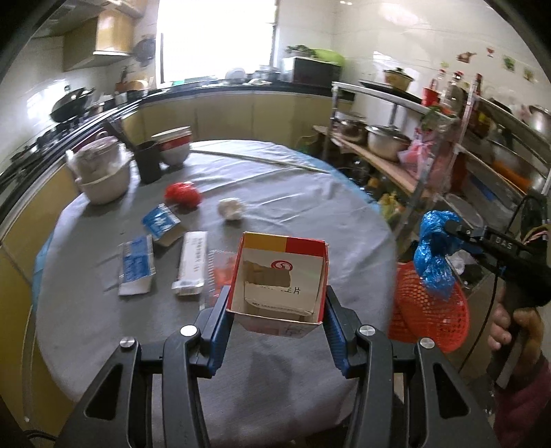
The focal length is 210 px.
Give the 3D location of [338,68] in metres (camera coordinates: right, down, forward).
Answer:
(0.554, -1.477, 1.362)

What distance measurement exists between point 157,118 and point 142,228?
4.410 ft

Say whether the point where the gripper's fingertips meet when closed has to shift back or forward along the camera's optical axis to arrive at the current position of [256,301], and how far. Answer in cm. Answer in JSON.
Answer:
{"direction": "back", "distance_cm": 3.1}

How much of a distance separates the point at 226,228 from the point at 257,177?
20.7 cm

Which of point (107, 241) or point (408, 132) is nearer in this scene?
point (107, 241)

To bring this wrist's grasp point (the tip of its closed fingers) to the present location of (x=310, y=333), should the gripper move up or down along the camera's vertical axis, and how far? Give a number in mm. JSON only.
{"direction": "down", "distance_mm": 93}

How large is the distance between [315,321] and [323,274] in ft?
0.077

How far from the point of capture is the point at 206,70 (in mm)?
1515

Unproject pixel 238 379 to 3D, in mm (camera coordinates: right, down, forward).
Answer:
(-43, 167, 203)

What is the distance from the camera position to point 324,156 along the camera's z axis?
1.147 meters

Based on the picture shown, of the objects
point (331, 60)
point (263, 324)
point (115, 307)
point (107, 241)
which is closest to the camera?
point (263, 324)

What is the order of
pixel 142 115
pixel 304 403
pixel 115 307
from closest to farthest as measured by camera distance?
pixel 304 403 → pixel 115 307 → pixel 142 115

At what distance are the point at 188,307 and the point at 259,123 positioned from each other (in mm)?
1539

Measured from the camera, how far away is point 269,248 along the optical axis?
4.08 inches

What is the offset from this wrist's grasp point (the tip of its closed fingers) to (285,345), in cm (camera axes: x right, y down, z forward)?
(1.3, 10.2, 11.0)

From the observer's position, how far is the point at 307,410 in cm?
17.8

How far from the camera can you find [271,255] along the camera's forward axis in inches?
4.09

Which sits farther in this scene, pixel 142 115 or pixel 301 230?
pixel 142 115

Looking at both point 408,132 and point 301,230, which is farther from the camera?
point 408,132

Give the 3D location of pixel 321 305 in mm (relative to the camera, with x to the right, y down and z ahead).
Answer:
(22, 32, 93)

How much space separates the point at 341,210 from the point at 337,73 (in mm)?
1722

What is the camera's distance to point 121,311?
24.1 cm

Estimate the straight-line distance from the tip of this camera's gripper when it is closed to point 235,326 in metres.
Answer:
0.157

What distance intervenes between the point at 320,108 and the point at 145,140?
1.403 metres

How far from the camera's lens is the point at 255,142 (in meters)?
0.735

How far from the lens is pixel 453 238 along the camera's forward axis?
0.198 metres

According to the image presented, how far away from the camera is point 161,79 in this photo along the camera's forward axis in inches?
55.58
